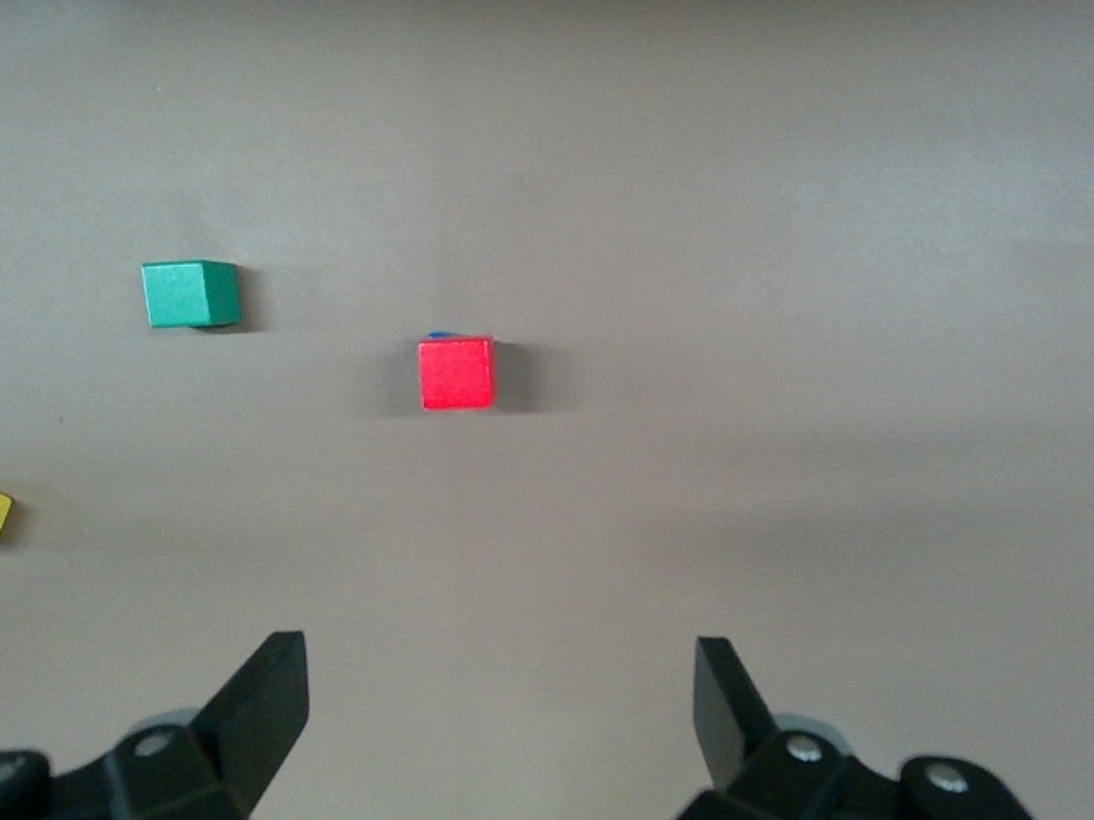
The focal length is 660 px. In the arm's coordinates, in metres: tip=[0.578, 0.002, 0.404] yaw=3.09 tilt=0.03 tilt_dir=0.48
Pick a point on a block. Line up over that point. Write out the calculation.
Block: at (188, 294)
Where the gripper would land: (546, 420)
Error right in the picture ≈ -0.268 m
Error up in the picture ≈ 0.106 m
Picture right, in the arm's axes = (cos(yaw), sin(yaw)) = (cos(3.09), sin(3.09)) = (-0.999, 0.052)
Picture up, in the arm's axes = (-sin(yaw), cos(yaw)) = (-0.052, -0.999)
Move = error right × picture right + error up × picture up = -0.268 × (-0.999, 0.052) + 0.106 × (-0.052, -0.999) = (0.262, -0.120) m
New position = tip + move = (0.578, 0.002) + (0.262, -0.120) = (0.840, -0.118) m
Distance to move = √(0.262² + (-0.120)²) = 0.288 m
Lined up to begin with (within 0.02 m)? 0.288 ≥ 0.02, so no
